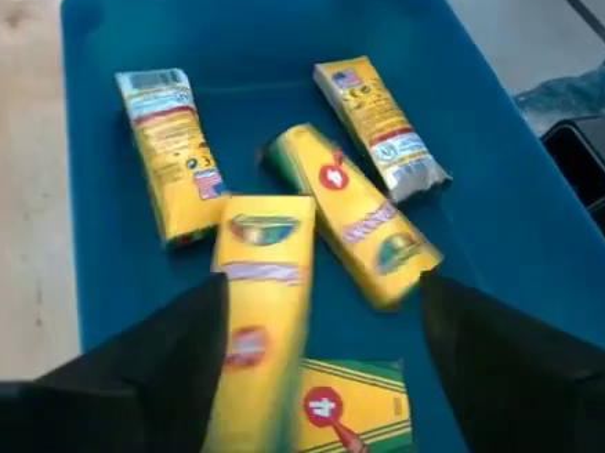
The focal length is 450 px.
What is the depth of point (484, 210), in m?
0.220
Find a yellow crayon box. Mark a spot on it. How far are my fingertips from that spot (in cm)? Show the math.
Where the fingertips would meet: pixel (321, 287), depth ≈ 11.0 cm
Yellow crayon box: pixel (379, 245), depth ≈ 20.6 cm
Ahead = object depth − fingertip depth = 20.6 − 11.0 = 9.6 cm
Right of the fingertips ≈ 3.6 cm
Down from the fingertips ≈ -0.3 cm
Total distance = √(ahead² + right² + down²) = √(9.6² + 3.6² + (-0.3)²) = 10.3 cm
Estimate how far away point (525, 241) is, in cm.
19.8
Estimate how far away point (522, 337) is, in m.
0.071
